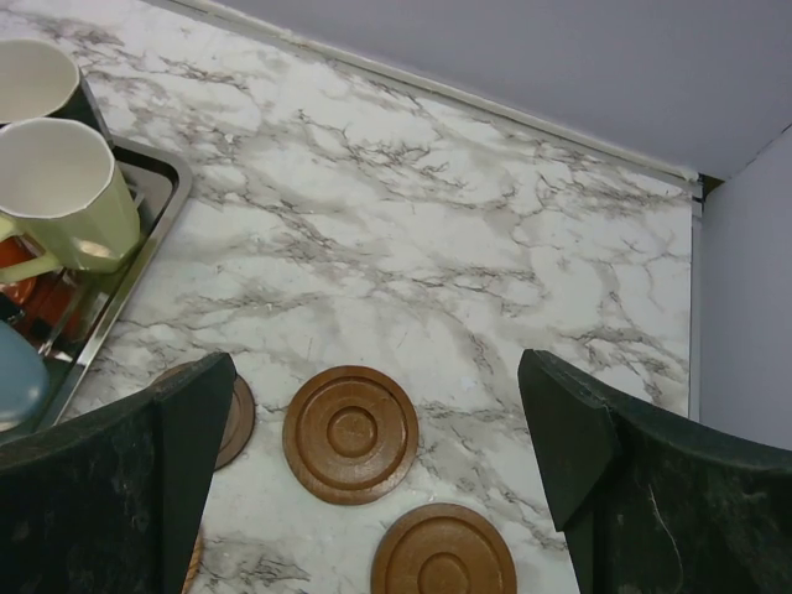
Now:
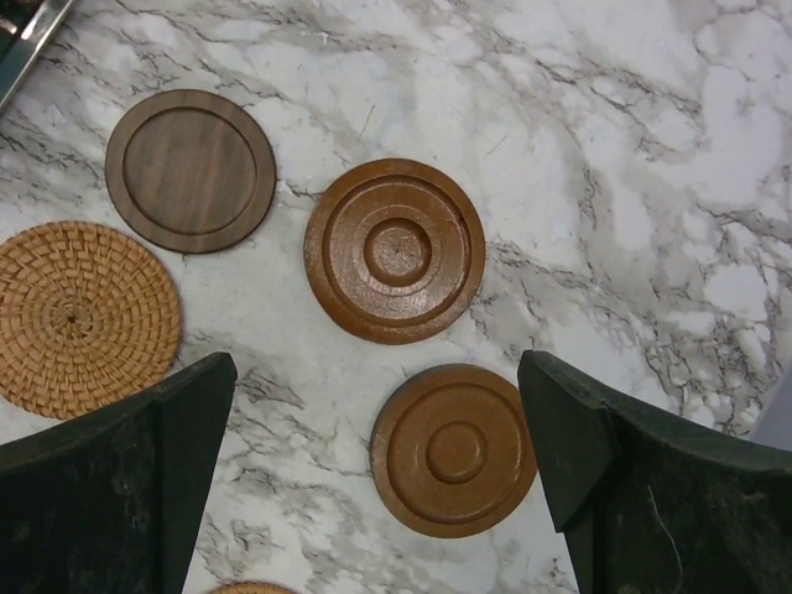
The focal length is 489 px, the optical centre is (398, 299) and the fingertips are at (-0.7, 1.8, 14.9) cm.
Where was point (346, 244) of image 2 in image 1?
[313, 437]
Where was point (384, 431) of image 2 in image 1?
[378, 579]
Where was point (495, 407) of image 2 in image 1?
[463, 533]
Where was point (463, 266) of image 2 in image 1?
[403, 428]
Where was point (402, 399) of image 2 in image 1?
[386, 546]
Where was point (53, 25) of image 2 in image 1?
[97, 348]
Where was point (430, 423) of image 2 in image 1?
[414, 562]
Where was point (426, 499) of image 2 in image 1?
out of view
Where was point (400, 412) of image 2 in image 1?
[387, 559]
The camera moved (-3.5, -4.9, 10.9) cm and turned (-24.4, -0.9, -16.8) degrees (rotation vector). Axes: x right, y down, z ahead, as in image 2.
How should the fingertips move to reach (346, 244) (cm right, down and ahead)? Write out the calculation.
Match in image 1: (313, 437)
Lens distortion: small
Corrected for the turn = (313, 437) rotated by (24.4, 0.9, 16.8) degrees = (317, 199)
Parallax in y = 199 - 244 = -45 px
Pixels from centre = 199 - 299 = -100 px
Depth = (focal length * move down - pixels from centre * move ahead) / parallax = (489 * (-4.9) - (-100) * 10.9) / (-45) = (-2396.1 - (-1090)) / (-45) = -1306.1 / (-45) = 29.0 cm
Right of the camera = (x - centre x) * depth / focal length = (346 - 398) * 29.0 / 489 = -3.1 cm
Down from the camera = (y - centre y) * depth / focal length = (244 - 299) * 29.0 / 489 = -3.3 cm
Offset = (right, down, depth) - fingertips = (-3.1, -3.3, 29.0) - (-0.7, 1.8, 14.9) = (-2.4, -5.1, 14.1) cm
Between the fingers? no
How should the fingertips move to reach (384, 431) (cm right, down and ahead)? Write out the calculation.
Match in image 1: (378, 579)
Lens distortion: small
Corrected for the turn = (378, 579) rotated by (24.4, 0.9, 16.8) degrees = (346, 334)
Parallax in y = 334 - 431 = -97 px
Pixels from centre = 334 - 299 = 35 px
Depth = (focal length * move down - pixels from centre * move ahead) / parallax = (489 * (-4.9) - 35 * 10.9) / (-97) = (-2396.1 - 381.5) / (-97) = -2777.6 / (-97) = 28.6 cm
Right of the camera = (x - centre x) * depth / focal length = (384 - 398) * 28.6 / 489 = -0.8 cm
Down from the camera = (y - centre y) * depth / focal length = (431 - 299) * 28.6 / 489 = 7.7 cm
Offset = (right, down, depth) - fingertips = (-0.8, 7.7, 28.6) - (-0.7, 1.8, 14.9) = (-0.1, 5.9, 13.7) cm
Between the fingers? no
